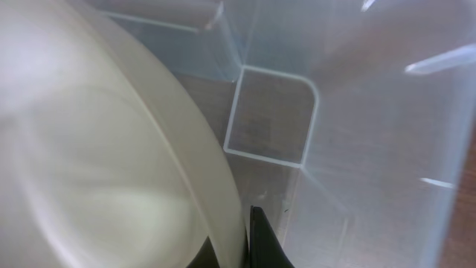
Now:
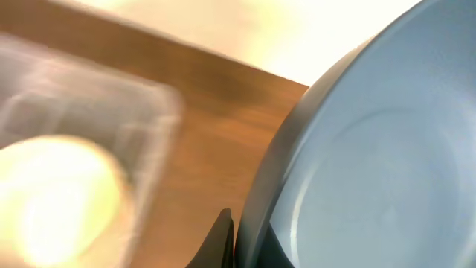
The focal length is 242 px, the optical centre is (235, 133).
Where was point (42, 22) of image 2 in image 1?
out of view
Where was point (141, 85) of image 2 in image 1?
out of view
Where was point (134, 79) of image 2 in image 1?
out of view
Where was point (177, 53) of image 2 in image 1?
out of view
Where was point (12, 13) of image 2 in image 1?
out of view
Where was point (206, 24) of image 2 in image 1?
out of view
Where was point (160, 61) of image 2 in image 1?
out of view
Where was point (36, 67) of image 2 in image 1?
out of view
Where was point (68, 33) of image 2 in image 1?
out of view
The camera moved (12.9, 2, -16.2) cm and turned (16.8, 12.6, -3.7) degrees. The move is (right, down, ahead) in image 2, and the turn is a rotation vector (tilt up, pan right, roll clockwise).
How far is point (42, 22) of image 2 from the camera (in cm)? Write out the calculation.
Same point in image 1: out of view, so can't triangulate
Depth ~ 41.1 cm
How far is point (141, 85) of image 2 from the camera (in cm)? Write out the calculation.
Same point in image 1: out of view, so can't triangulate
Depth ~ 40.7 cm
